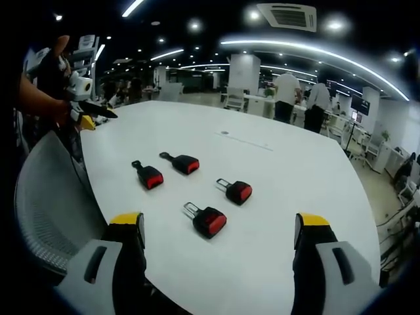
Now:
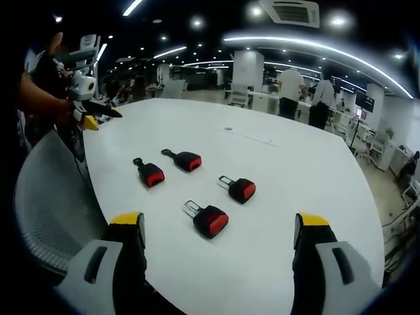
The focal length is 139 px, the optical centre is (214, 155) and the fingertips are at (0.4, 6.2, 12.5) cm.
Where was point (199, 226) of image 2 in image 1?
[199, 226]
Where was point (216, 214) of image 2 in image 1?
[215, 216]
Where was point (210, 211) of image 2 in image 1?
[209, 212]
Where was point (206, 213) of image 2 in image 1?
[205, 214]
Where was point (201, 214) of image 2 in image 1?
[200, 216]
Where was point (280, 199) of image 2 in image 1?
[276, 200]
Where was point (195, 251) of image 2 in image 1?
[194, 251]
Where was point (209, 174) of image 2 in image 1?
[207, 177]
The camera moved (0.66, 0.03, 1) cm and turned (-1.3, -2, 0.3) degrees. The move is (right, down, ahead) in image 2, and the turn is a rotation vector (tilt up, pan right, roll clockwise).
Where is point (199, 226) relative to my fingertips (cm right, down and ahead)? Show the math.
Same point in image 1: (199, 226)
Lens distortion: small
With the camera's turn undone = (199, 226) rotated by (1.3, 2, -0.3) degrees = (204, 222)
Disparity in x = 204 - 199 = 5 px, too small to triangulate
Depth by eye ~ 21.5 cm
Right of the camera ~ -2.5 cm
Down from the camera ~ 12.0 cm
Offset = (right, down, depth) - fingertips = (-2.5, 12.0, 21.5) - (0.4, 6.2, 12.5) = (-2.9, 5.8, 9.0) cm
Between the fingers? no
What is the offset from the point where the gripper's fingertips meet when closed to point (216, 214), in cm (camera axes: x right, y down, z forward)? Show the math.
Same point in image 1: (215, 216)
Lens distortion: small
With the camera's turn undone = (215, 216) rotated by (1.3, 2, -0.3) degrees = (220, 212)
Disparity in x = 220 - 216 = 4 px, too small to triangulate
Depth by eye ~ 22.4 cm
Right of the camera ~ 0.4 cm
Down from the camera ~ 10.2 cm
Offset = (right, down, depth) - fingertips = (0.4, 10.2, 22.4) - (0.4, 6.2, 12.5) = (0.0, 4.0, 9.9) cm
Between the fingers? no
